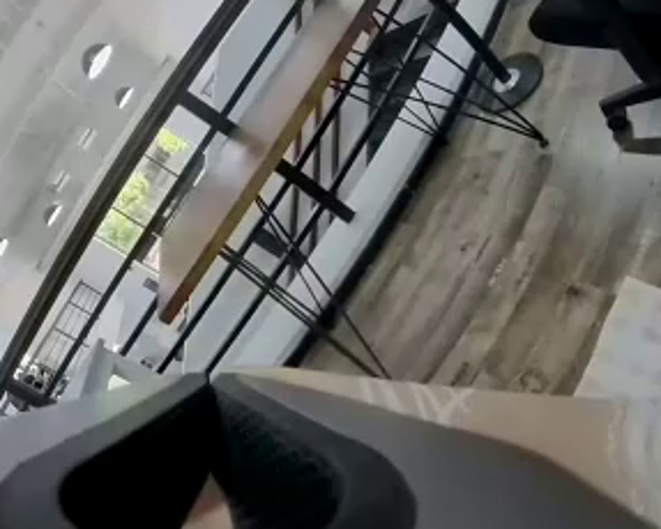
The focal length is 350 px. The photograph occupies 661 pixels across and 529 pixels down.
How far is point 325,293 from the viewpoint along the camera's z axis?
1.471 metres

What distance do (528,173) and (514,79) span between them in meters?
0.442

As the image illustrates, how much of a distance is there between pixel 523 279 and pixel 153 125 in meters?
1.065

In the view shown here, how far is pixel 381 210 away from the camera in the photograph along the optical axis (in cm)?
142.5

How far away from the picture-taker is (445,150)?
1.387 metres

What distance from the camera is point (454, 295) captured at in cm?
109.6

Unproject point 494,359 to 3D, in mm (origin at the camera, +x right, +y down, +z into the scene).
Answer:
(419, 243, 916)

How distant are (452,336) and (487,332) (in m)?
0.102

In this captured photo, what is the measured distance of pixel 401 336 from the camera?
45.84 inches

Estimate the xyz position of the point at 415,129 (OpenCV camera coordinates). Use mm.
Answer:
(381, -551, 1463)

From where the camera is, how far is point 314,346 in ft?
4.845

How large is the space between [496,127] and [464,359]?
82.0 centimetres

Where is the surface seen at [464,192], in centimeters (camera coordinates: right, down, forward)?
(47.1, -23.8, 124.2)

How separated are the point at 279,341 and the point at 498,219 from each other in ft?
3.260

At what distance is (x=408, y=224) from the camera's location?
4.501ft

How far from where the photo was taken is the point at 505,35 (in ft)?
4.454

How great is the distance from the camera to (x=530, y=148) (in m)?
1.107
